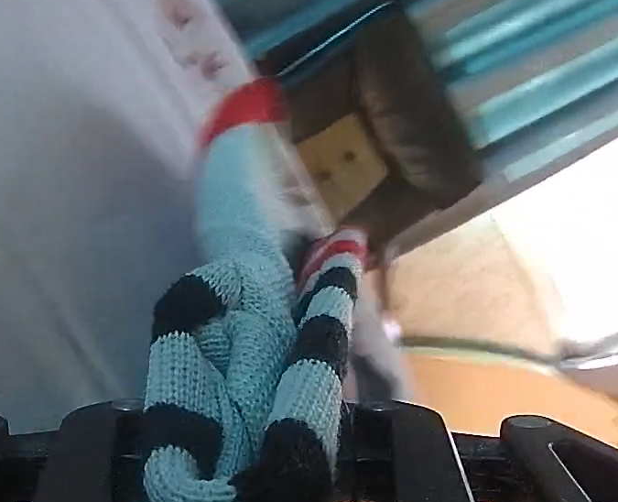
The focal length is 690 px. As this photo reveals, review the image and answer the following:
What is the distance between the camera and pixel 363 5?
4.679 feet

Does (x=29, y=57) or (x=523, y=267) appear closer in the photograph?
(x=29, y=57)

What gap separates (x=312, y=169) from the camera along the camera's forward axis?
143.2 cm

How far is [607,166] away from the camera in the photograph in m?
1.724

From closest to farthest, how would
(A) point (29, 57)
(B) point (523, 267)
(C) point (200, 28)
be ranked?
(A) point (29, 57) → (C) point (200, 28) → (B) point (523, 267)

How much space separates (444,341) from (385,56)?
890mm

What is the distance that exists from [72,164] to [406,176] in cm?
134.9

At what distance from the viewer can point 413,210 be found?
1531mm

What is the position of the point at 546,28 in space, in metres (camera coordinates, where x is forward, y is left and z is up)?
(1.513, -0.575, 0.521)

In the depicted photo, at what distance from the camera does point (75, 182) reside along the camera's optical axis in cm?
17.6

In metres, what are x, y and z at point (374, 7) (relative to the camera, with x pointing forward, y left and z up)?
(1.372, -0.142, 0.506)

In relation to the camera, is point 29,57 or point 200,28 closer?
point 29,57

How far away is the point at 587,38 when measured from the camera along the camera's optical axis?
1.495 metres

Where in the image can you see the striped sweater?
[244, 400]

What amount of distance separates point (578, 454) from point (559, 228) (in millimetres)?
1829

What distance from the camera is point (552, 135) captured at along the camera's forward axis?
1581mm

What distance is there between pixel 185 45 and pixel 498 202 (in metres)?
1.418

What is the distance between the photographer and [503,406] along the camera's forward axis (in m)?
1.926
